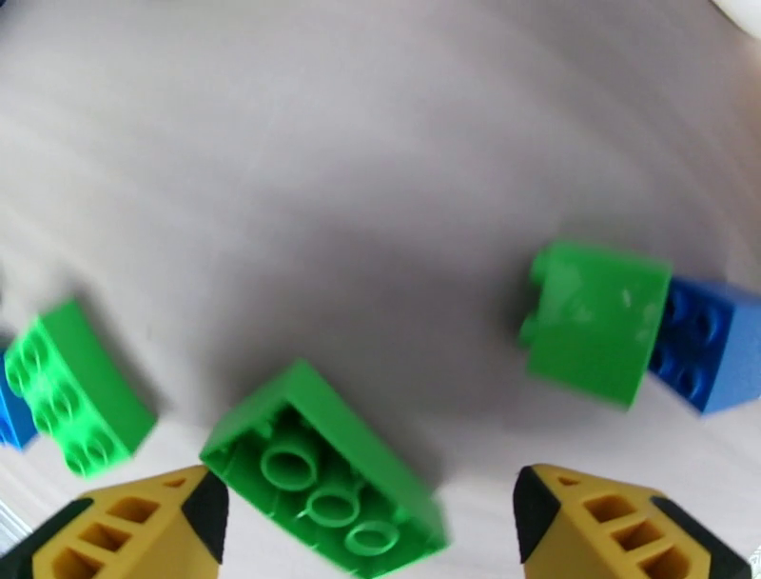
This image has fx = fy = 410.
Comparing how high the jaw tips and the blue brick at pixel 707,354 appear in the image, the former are lower.
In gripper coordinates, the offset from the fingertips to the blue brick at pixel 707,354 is 84 mm to the right, 36 mm up and 2 mm forward.
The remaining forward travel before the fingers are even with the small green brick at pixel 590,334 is 6 mm.
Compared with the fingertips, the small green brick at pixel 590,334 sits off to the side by 43 mm to the right.
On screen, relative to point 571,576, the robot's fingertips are higher.
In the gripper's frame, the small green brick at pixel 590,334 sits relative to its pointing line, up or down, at 42 mm up.
